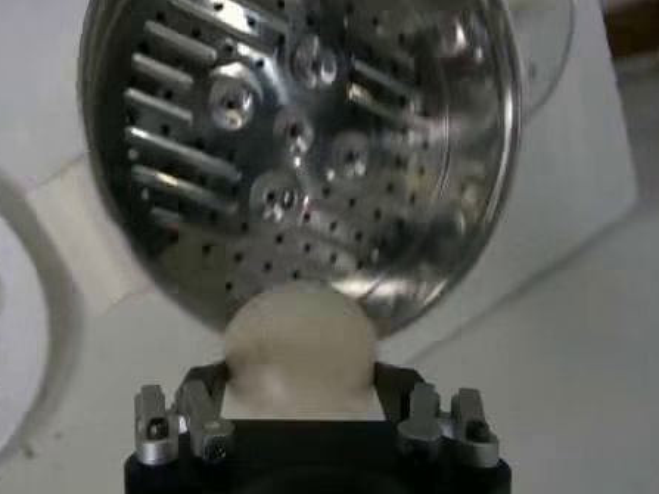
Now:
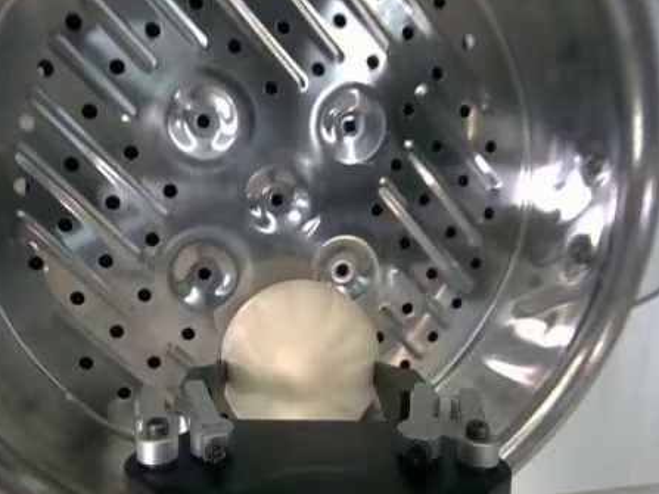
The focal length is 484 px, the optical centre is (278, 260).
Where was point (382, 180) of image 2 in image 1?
[347, 89]
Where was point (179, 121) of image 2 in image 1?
[218, 112]
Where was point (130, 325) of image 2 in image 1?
[243, 249]
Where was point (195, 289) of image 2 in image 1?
[271, 208]
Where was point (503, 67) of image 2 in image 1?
out of view
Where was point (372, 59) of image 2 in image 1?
[308, 18]
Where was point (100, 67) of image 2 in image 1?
[159, 97]
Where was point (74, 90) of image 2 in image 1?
[151, 119]
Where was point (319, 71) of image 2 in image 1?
[282, 39]
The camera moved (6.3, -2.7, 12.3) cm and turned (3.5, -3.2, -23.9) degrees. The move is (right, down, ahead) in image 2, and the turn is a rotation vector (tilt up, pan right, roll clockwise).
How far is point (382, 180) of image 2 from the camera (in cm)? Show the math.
Same point in image 1: (347, 89)
Lens distortion: small
With the camera's turn undone = (347, 89) rotated by (-3.5, 3.2, 23.9) degrees = (430, 166)
Shift in x = 430 − 382 = 48 px
Pixels from centre = 430 − 278 = 152 px
Depth = (focal length × move right − pixels from centre × move ahead) / shift = (484 × 6.3 − 152 × 12.3) / 48 = (3049.2 − 1869.6) / 48 = 1179.6 / 48 = 24.6 cm
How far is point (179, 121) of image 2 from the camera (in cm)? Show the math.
Same point in image 1: (218, 112)
Lens distortion: small
With the camera's turn undone = (218, 112) rotated by (-3.5, 3.2, 23.9) degrees = (303, 137)
Shift in x = 303 − 179 = 124 px
Pixels from centre = 303 − 278 = 25 px
Depth = (focal length × move right − pixels from centre × move ahead) / shift = (484 × 6.3 − 25 × 12.3) / 124 = (3049.2 − 307.5) / 124 = 2741.7 / 124 = 22.1 cm
